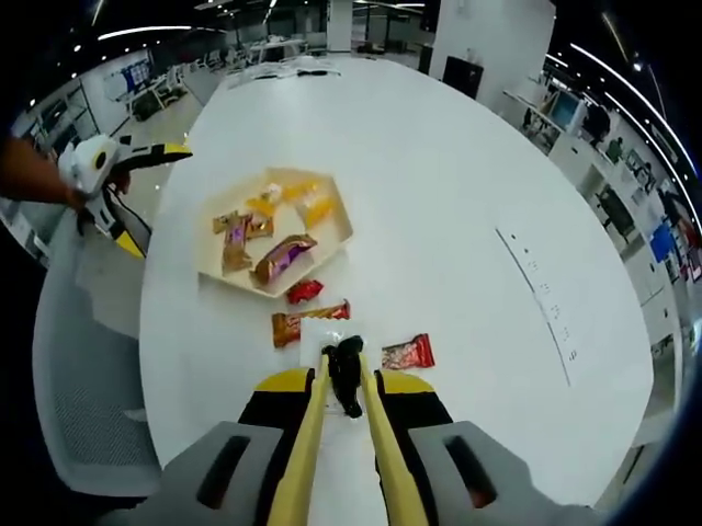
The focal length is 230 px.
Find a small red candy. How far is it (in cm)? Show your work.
Position in the image: (305, 289)
Edges: (286, 295), (322, 286)
Span in the image = √((322 − 286)² + (295 − 286)²) = 37 px
True span ≈ 4.2 cm
Distance = focal length × true span / span in the image = 230 × 4.2 / 37 = 26.1 cm
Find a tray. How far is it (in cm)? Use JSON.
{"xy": [332, 232], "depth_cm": 29.7}
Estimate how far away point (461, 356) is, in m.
0.229
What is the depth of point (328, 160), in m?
0.394
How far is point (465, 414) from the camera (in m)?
0.193
